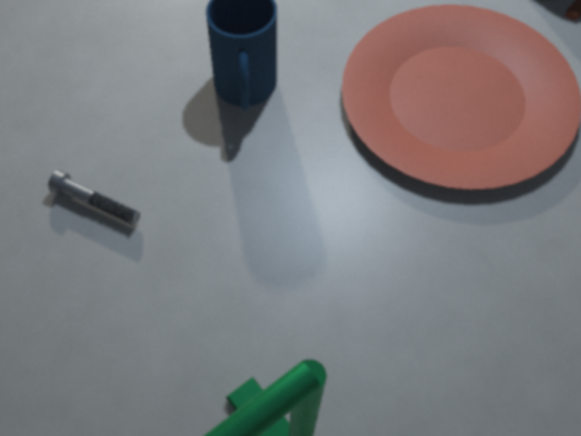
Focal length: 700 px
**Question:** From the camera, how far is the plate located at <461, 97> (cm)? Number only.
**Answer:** 78.3

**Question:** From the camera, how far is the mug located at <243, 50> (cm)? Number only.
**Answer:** 69.7

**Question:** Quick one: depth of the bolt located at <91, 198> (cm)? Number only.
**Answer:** 69.6

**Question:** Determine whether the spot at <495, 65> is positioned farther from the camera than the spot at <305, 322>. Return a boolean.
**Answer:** true

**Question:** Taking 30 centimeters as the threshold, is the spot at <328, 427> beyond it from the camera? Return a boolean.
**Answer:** true

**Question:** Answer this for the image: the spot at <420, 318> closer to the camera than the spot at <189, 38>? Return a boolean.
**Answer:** true

